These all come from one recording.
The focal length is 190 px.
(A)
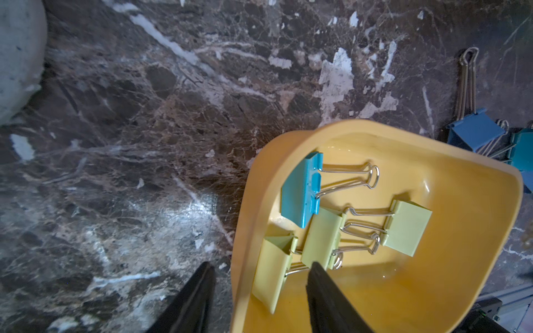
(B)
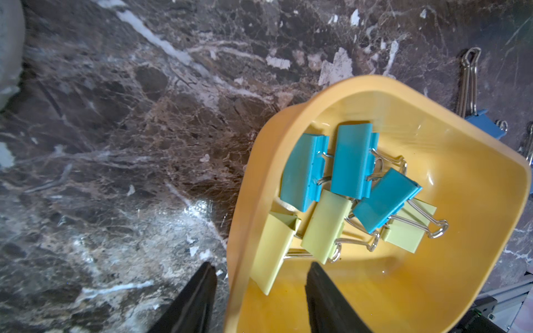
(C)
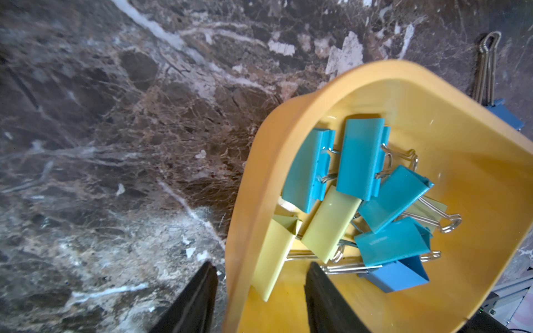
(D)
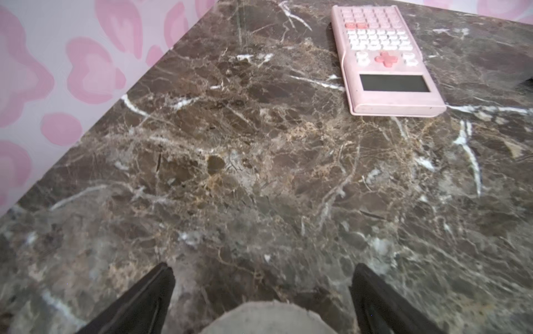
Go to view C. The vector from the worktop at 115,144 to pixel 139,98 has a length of 0.03 meters.
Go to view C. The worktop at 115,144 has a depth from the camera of 0.10 meters.
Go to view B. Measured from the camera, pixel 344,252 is 0.19 meters away.
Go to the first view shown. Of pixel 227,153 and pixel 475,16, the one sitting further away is pixel 475,16.
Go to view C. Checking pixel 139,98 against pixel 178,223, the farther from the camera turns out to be pixel 178,223.
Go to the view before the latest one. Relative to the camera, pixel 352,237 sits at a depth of 0.17 meters.
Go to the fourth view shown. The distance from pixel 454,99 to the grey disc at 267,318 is 0.25 meters.
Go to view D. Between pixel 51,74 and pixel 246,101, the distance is 0.19 meters.
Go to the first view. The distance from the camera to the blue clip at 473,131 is 0.20 meters.
